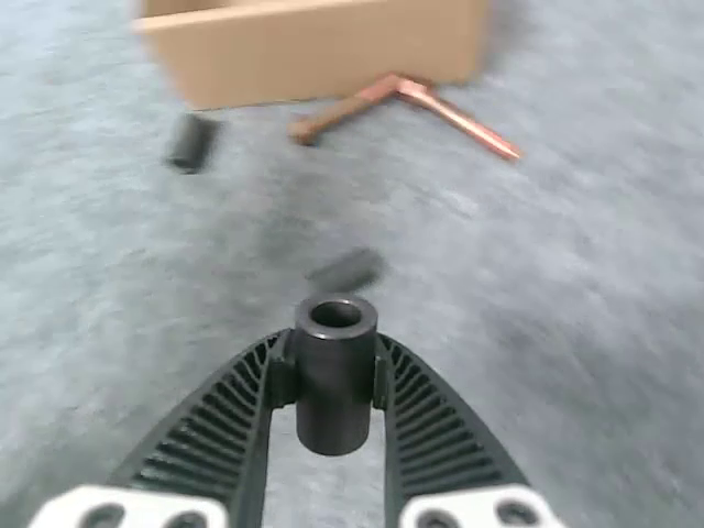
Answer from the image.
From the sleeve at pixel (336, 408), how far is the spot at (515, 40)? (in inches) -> Close to 11 in.
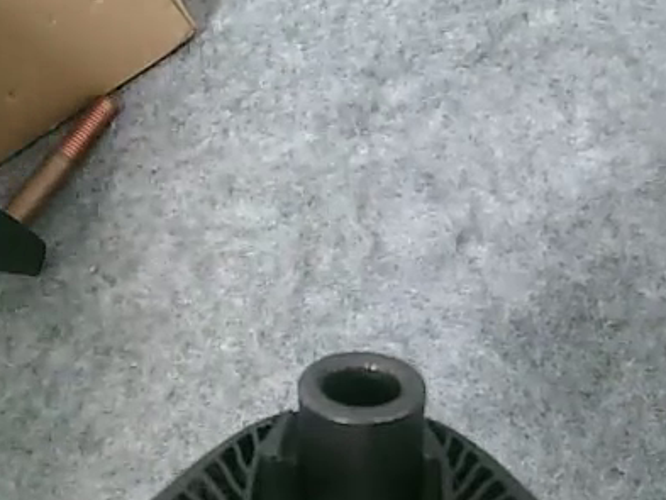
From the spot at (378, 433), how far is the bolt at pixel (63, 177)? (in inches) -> Close to 9 in.
